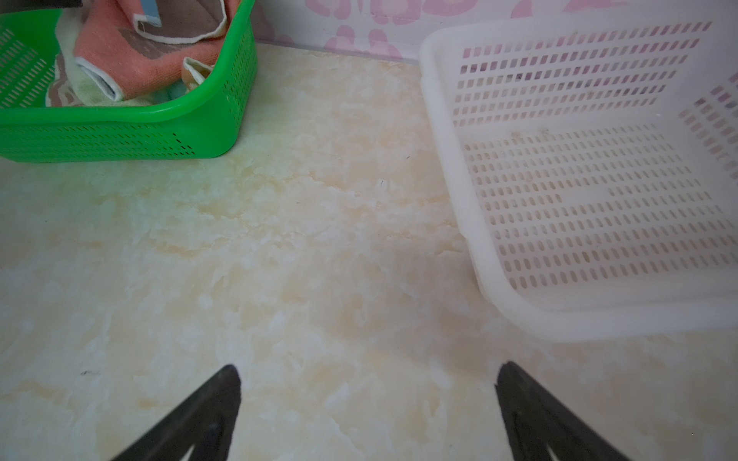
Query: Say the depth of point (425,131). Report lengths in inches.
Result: 13.2 in
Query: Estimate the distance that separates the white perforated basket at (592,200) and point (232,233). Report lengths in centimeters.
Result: 38.8 cm
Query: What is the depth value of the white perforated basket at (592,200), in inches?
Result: 10.7 in
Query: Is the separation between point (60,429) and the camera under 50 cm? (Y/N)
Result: Y
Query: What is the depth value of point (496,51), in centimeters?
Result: 25.6 cm
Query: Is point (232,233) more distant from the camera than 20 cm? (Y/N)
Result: Y
